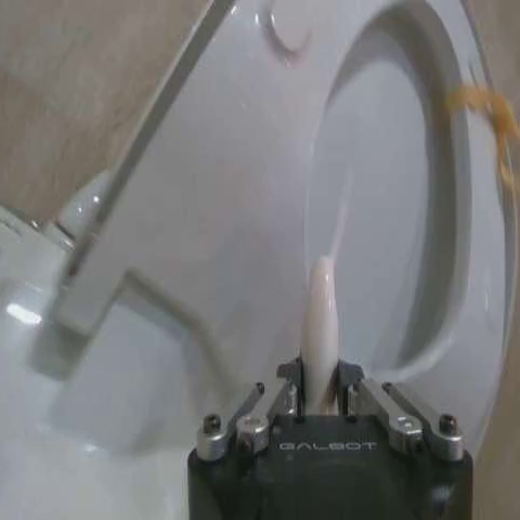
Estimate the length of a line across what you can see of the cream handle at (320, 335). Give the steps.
Physical size ≈ 1.9 cm
Opposite edges: (302, 335), (338, 335)
Size in pixels = 338 − 302 = 36 px
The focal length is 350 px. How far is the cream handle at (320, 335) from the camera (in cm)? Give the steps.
Distance from the camera = focal length × physical size ÷ size in pixels = 350 × 1.9 ÷ 36 = 18.5 cm
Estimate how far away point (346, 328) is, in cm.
35.9
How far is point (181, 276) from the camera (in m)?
0.231
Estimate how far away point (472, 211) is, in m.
0.374
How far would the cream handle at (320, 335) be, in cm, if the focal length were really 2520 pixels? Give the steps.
Distance from the camera = focal length × physical size ÷ size in pixels = 2520 × 1.9 ÷ 36 = 133.0 cm
